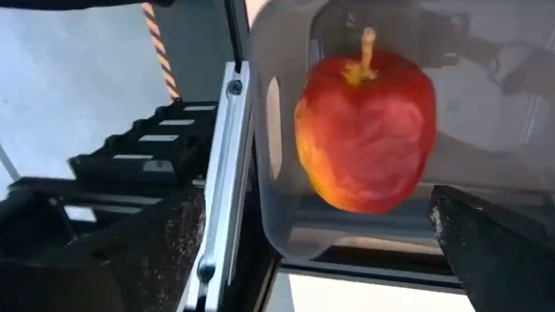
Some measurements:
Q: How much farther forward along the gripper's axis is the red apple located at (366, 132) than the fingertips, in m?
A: The red apple located at (366, 132) is 0.031 m ahead.
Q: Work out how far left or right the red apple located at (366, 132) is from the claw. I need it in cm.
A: 2.2 cm right to line up with the red apple located at (366, 132).
